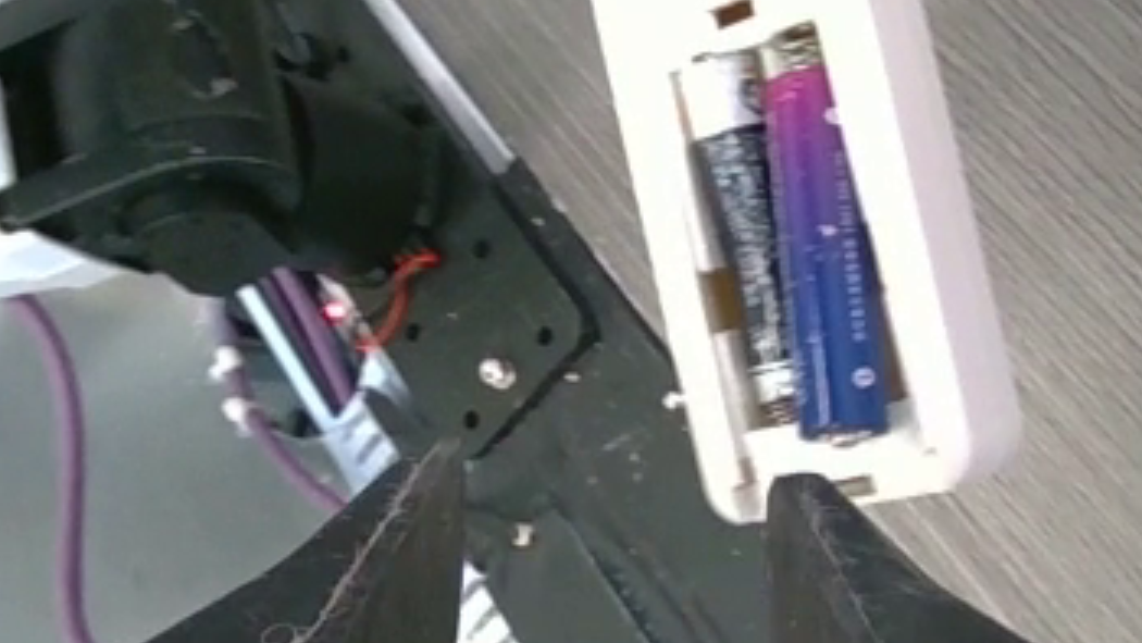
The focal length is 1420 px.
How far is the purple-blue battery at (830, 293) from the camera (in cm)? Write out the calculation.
True span ≈ 4.8 cm
Edge pixels: (799, 31), (849, 443)
Span in pixels = √((849 − 799)² + (443 − 31)²) = 415 px
Depth = focal length × true span / span in pixels = 1420 × 4.8 / 415 = 16.4 cm
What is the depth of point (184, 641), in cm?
9.3
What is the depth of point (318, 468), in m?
0.514
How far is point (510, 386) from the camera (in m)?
0.458
